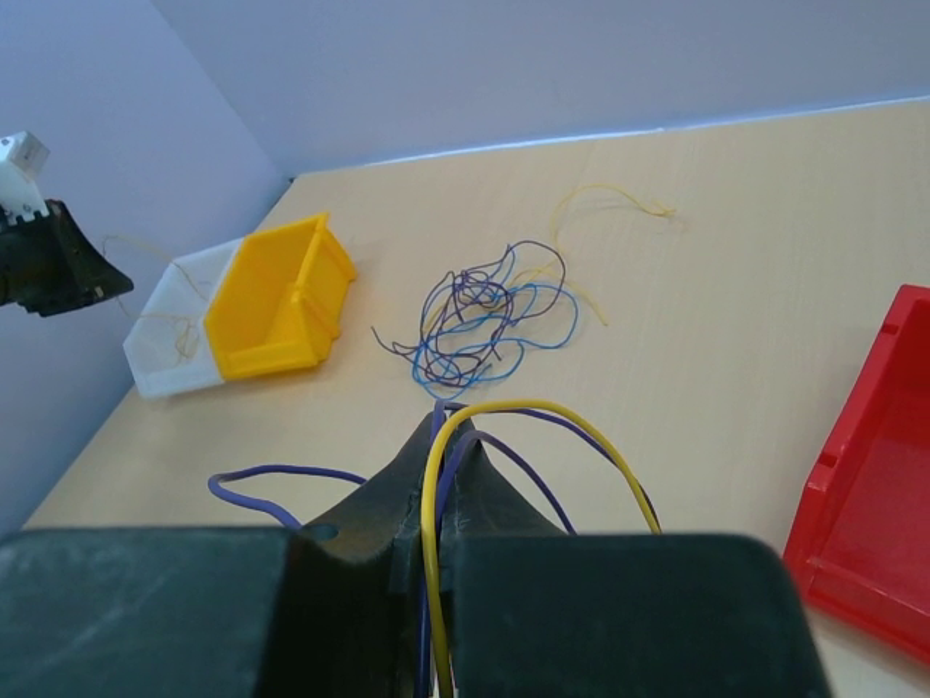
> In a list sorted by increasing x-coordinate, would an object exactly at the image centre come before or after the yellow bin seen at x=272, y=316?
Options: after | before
after
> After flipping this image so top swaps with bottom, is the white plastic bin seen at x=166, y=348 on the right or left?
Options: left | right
left
